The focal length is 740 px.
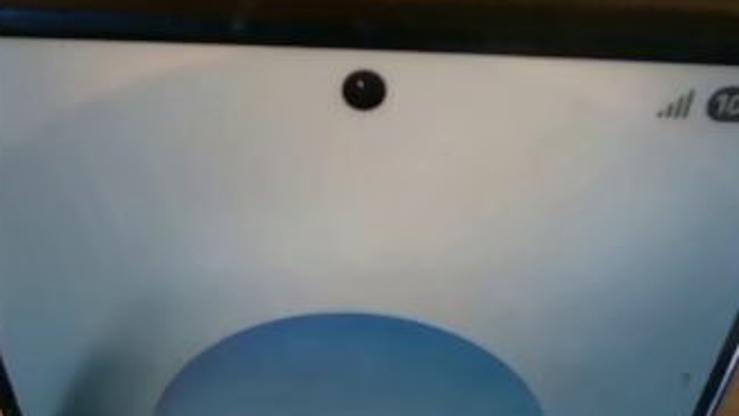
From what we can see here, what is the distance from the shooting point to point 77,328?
0.074 m

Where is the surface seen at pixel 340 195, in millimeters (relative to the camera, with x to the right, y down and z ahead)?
(-3, -1, 65)

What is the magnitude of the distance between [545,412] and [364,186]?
0.033 metres

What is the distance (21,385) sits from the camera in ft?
0.259

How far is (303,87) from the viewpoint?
60mm

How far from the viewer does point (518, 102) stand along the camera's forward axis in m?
0.061

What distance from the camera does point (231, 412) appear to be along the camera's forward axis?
3.12 inches

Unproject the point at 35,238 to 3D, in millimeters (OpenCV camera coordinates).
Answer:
(-32, 3, 69)

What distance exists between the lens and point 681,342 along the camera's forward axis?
73mm

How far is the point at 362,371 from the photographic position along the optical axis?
75mm

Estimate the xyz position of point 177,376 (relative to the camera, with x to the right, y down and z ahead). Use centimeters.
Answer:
(-2.0, 1.8, 7.7)

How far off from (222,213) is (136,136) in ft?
0.033

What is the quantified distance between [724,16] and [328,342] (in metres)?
0.047

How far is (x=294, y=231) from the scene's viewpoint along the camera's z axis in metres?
0.067

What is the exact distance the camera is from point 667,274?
0.069 metres

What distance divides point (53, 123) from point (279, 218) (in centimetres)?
2.1

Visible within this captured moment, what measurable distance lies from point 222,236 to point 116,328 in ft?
0.055

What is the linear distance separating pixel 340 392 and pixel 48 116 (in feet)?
0.129
